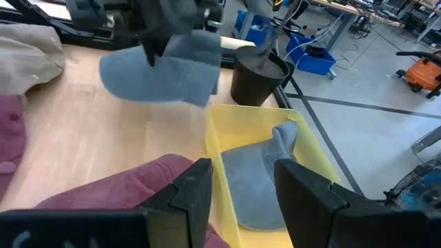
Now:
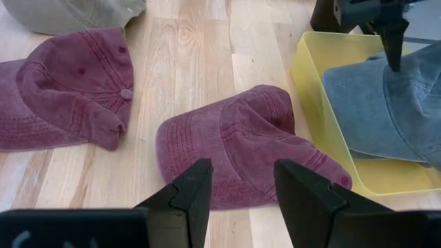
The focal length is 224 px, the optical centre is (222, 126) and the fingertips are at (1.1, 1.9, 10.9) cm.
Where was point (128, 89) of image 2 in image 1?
[11, 161]
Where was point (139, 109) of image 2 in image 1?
[23, 183]
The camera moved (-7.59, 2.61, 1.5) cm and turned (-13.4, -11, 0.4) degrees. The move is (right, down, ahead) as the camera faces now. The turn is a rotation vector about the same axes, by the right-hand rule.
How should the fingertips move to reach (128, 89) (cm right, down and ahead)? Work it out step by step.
Same point in image 1: (11, 161)
Lens distortion: small
Corrected for the turn = (11, 161) rotated by (13.4, 11, -0.4) degrees = (82, 108)
Disparity in x = 82 - 128 = -46 px
Pixels from centre = 82 - 222 = -140 px
Depth = (focal length * move right - pixels from centre * move ahead) / disparity = (224 * (-7.59) - (-140) * 1.5) / (-46) = (-1700.16 - (-210)) / (-46) = -1490.16 / (-46) = 32.4 cm
Right of the camera = (x - centre x) * depth / focal length = (128 - 222) * 32.4 / 224 = -13.6 cm
Down from the camera = (y - centre y) * depth / focal length = (89 - 126) * 32.4 / 224 = -5.4 cm
From the fingertips = (right, down, depth) - fingertips = (-13.6, -5.4, 32.4) - (1.1, 1.9, 10.9) = (-14.7, -7.3, 21.5) cm
Between the fingers? no
